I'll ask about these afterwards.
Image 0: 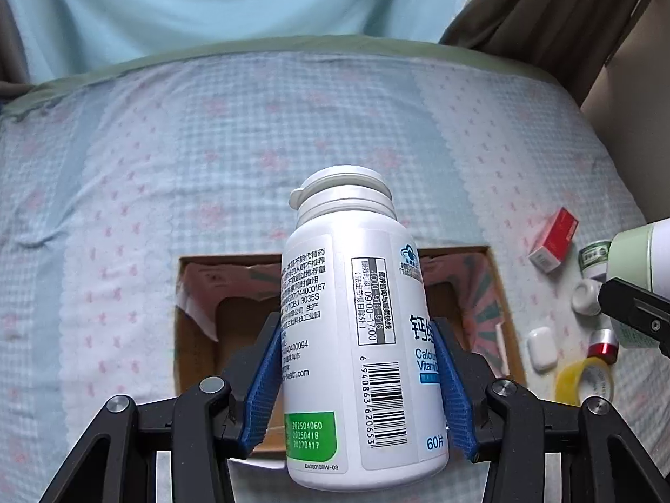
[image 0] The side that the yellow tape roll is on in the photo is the right.
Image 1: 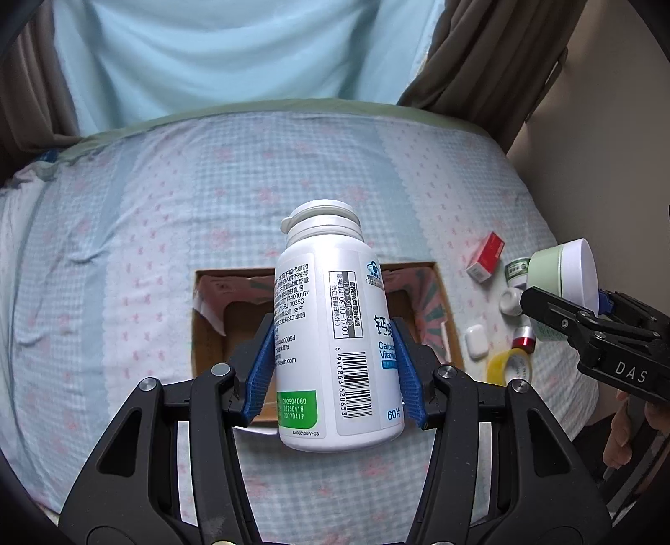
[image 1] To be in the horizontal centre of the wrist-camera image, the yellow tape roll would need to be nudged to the left.
